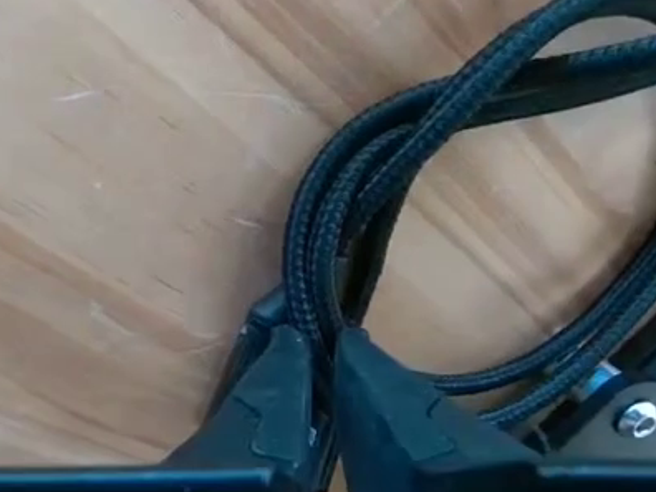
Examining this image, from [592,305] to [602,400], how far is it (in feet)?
0.079

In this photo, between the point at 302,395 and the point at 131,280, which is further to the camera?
the point at 131,280

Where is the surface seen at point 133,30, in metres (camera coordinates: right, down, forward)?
(-0.032, -0.035, 0.084)

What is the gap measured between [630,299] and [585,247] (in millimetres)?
18

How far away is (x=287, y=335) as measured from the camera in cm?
9.8

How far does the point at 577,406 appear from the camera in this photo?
14.6 cm

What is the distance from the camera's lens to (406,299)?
123mm

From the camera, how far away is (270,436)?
63mm

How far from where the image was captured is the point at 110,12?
82mm

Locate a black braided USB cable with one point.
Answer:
(511,189)

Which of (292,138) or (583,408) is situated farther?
(583,408)

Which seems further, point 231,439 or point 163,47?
point 163,47

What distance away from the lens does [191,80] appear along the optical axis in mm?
90

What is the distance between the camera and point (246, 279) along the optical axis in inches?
4.28

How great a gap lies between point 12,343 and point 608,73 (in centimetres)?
12.4

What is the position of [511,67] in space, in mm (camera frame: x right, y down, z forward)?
(32, -31, 98)

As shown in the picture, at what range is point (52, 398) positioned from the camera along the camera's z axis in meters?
0.106

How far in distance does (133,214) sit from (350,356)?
47 millimetres
